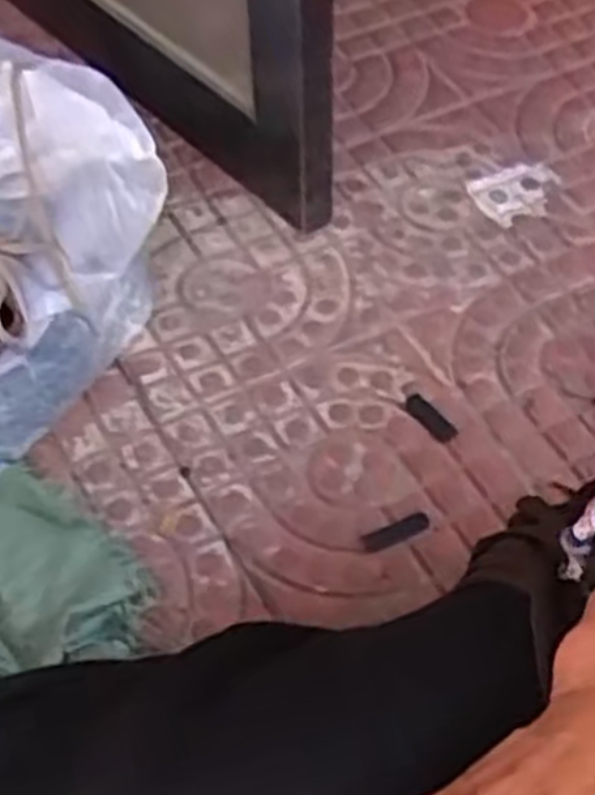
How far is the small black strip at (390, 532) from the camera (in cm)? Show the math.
Opposite edges: (361, 548), (429, 519)
Physical size ~ 6.2 cm
Size in pixels = sqrt((429 - 361)**2 + (548 - 519)**2) = 74 px
Focal length ~ 1040 px
Depth = focal length * physical size / size in pixels = 1040 * 6.2 / 74 = 87.1 cm
